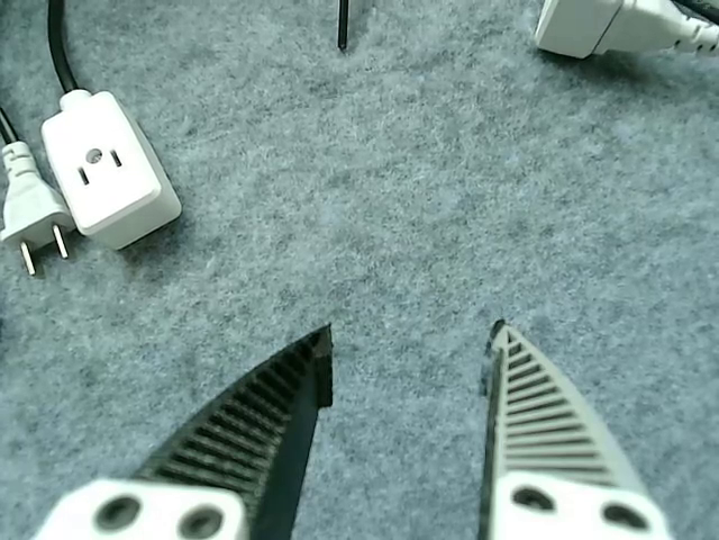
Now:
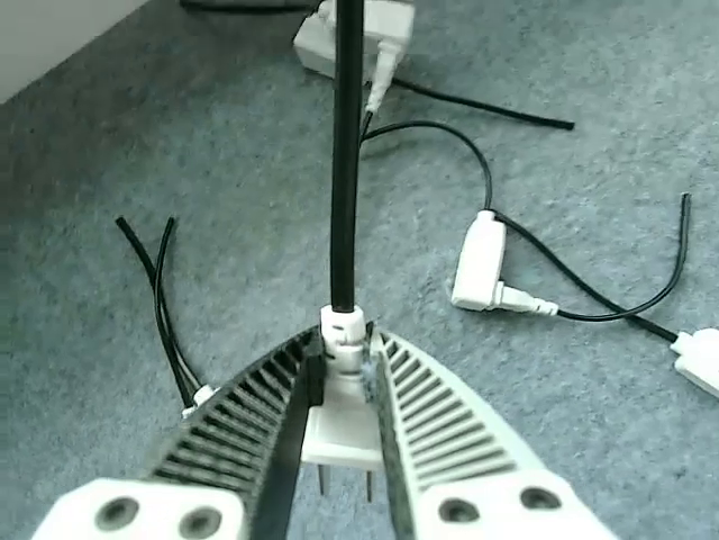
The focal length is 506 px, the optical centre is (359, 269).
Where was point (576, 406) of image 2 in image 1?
[709, 247]
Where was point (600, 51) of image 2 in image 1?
out of view
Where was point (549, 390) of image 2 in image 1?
[668, 214]
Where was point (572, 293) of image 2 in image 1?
out of view
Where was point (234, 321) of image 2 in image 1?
[160, 24]
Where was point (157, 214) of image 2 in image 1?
out of view
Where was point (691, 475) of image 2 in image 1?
out of view
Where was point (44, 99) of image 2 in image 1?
out of view
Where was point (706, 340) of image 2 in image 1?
out of view
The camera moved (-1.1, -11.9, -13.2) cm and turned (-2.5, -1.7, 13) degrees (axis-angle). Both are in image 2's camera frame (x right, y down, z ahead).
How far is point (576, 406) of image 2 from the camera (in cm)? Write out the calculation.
Match in image 1: (709, 247)
Lens distortion: small
With the camera's turn undone = (709, 247) rotated by (2.5, 1.7, -13) degrees = (717, 142)
Disparity in y = 142 - 406 = -264 px
Pixels from centre = 142 - 269 = -127 px
Depth = (focal length * move down - pixels from centre * move ahead) / disparity = (506 * (-11.9) - (-127) * (-13.2)) / (-264) = (-6021.4 - 1676.4) / (-264) = -7697.8 / (-264) = 29.2 cm
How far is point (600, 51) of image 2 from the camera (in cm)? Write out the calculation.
Match in image 1: out of view, so can't triangulate
Depth by eye ≈ 32.3 cm
